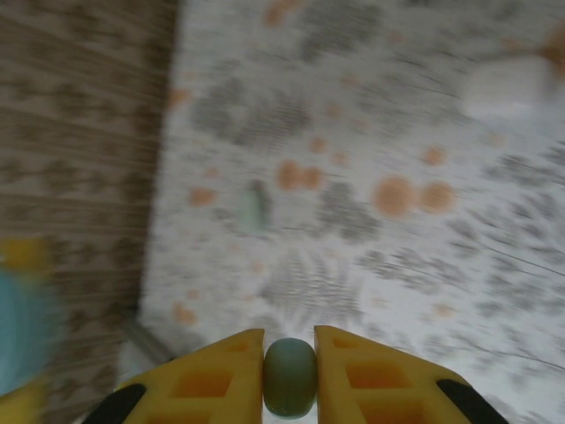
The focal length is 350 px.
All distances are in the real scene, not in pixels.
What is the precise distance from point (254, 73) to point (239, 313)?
13.56 inches

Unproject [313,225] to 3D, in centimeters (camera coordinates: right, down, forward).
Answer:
(3.3, 1.6, 40.3)

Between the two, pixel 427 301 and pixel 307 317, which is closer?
pixel 427 301

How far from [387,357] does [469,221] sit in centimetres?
25.3

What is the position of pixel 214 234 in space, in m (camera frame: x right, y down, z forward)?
(-0.109, 0.036, 0.538)

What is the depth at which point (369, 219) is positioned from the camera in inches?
13.88

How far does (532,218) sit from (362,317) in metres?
0.17

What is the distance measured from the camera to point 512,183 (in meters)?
0.27

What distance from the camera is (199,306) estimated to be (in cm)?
55.5

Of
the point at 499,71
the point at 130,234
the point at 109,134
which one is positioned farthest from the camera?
the point at 130,234

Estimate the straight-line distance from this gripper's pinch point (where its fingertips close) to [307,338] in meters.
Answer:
0.32

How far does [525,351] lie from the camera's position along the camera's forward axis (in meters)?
0.25

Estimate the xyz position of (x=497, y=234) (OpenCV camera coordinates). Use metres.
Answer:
(0.168, 0.018, 0.271)

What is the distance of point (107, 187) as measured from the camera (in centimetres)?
69.4

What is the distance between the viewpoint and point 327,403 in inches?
2.49

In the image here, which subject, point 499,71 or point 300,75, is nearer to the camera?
point 499,71

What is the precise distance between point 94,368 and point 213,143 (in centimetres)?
55.3

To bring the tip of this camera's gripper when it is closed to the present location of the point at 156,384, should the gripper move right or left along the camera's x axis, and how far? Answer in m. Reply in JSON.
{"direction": "left", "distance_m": 0.025}

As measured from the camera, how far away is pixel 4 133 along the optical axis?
57.0 cm

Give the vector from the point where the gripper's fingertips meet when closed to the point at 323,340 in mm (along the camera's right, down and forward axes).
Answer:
(8, -6, -13)

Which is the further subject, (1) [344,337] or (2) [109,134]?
(2) [109,134]

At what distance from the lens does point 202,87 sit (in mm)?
601

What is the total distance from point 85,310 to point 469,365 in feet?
2.30

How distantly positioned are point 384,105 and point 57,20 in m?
0.60

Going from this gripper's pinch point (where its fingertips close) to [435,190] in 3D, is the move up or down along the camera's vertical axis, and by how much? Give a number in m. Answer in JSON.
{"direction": "up", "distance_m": 0.055}

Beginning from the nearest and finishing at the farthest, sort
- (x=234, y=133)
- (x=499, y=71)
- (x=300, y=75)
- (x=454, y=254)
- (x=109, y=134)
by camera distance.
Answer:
(x=499, y=71), (x=454, y=254), (x=300, y=75), (x=234, y=133), (x=109, y=134)

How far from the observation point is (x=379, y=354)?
0.07m
